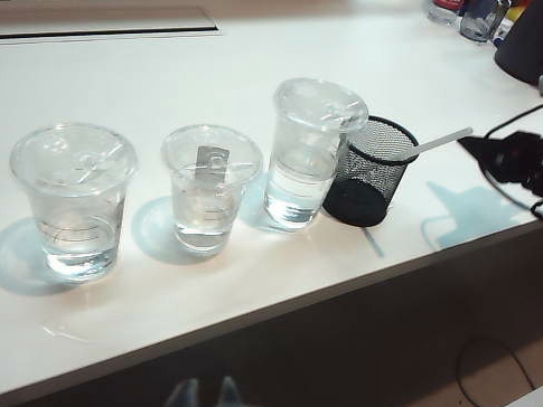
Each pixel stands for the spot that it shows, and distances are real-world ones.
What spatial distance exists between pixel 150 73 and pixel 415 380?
101.7 centimetres

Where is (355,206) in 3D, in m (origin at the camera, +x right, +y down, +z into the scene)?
(0.097, 0.003, 0.587)

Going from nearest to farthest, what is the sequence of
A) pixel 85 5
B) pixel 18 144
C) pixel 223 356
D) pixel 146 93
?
pixel 18 144 → pixel 146 93 → pixel 85 5 → pixel 223 356

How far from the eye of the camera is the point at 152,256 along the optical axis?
507 millimetres

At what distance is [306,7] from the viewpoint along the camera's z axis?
42.25 inches

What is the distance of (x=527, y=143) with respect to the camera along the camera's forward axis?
0.546 metres

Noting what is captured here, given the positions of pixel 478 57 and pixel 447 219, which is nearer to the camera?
pixel 447 219

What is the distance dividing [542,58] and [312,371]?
0.857m

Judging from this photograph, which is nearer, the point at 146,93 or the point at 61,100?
the point at 61,100

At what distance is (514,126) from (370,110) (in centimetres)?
25.3

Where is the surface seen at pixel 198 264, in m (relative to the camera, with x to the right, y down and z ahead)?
(-0.074, 0.062, 0.511)

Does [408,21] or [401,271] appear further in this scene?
[408,21]

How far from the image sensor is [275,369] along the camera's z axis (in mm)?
1257

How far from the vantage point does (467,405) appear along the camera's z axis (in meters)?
1.297

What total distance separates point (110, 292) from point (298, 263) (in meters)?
0.192

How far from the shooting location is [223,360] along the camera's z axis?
1247 millimetres

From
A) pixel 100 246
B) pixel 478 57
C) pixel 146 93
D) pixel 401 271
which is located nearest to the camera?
pixel 100 246

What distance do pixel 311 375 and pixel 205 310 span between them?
87.4 centimetres

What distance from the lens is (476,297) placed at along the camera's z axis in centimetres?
157.2

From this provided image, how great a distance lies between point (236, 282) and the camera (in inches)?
19.85

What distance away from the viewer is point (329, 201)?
1.962 ft

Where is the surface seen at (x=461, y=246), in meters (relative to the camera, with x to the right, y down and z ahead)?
(0.230, 0.052, 0.622)

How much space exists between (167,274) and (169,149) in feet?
0.404
